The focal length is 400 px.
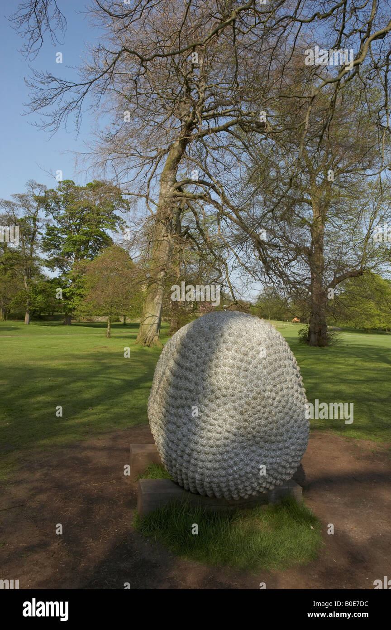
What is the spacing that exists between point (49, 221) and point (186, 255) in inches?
1421

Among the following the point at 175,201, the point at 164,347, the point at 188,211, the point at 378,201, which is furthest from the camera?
the point at 188,211

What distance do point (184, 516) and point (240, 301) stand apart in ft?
25.6

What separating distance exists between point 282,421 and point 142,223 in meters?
10.7

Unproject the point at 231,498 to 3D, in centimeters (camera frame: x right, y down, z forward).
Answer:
(33, 169, 367)

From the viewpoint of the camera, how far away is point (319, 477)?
5188 millimetres

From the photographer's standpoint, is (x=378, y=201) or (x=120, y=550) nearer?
(x=120, y=550)

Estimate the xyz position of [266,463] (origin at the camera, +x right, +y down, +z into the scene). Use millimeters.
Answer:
(639, 1330, 3574)

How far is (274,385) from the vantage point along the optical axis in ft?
12.0

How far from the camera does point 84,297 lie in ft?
101

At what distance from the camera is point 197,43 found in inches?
224

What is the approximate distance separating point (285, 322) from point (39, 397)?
55.0 m

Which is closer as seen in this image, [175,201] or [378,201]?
[378,201]

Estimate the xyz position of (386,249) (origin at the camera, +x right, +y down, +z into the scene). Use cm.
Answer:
(798, -274, 1667)

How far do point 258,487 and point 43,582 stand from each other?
6.17 ft

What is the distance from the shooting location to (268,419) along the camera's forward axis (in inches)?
140

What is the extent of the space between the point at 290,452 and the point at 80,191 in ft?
46.1

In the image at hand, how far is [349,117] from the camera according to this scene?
29.7ft

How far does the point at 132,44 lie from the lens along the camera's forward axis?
31.0 feet

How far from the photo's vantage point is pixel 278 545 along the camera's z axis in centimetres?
346

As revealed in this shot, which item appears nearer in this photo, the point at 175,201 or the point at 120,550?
the point at 120,550

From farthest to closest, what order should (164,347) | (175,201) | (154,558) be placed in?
(175,201), (164,347), (154,558)

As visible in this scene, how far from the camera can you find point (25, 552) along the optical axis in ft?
11.0
